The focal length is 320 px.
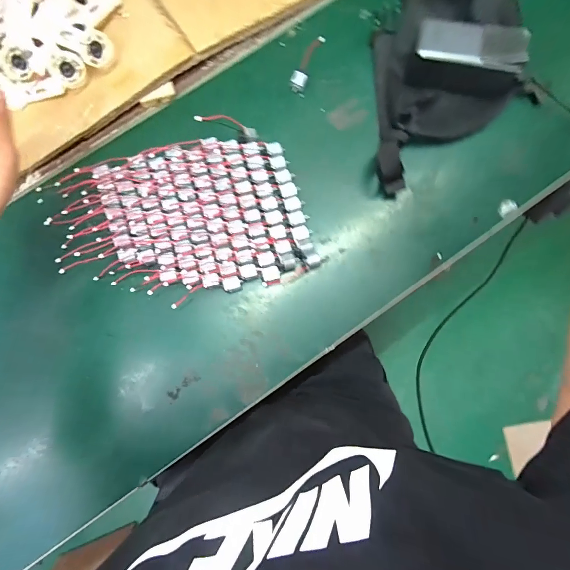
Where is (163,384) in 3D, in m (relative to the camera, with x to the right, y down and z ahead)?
(-0.148, 0.121, 0.396)

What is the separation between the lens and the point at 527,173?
0.422 meters

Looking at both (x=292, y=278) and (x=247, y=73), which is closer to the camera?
(x=292, y=278)

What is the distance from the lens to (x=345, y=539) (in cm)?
19.8

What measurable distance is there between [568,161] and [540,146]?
0.038m

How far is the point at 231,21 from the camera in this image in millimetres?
443

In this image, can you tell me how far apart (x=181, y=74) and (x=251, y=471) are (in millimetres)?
498

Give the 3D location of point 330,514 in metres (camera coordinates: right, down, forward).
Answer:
(0.032, 0.161, 0.227)

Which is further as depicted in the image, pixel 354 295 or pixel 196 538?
pixel 354 295

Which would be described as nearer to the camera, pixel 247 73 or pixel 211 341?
pixel 211 341

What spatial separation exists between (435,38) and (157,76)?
0.355 metres

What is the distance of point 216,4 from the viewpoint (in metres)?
0.445

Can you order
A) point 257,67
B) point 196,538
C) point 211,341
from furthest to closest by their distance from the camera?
1. point 257,67
2. point 211,341
3. point 196,538

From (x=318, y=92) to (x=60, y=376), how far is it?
518 millimetres

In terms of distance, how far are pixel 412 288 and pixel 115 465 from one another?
16.93 inches

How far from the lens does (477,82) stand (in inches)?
16.48

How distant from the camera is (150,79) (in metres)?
0.431

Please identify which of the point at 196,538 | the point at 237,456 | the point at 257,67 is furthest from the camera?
the point at 257,67

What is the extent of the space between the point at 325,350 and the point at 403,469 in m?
0.163

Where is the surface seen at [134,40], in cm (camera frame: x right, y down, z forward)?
(-20.0, -32.4, 42.9)

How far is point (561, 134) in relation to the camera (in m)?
0.419

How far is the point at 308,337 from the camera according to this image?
15.84 inches

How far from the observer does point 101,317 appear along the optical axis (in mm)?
416
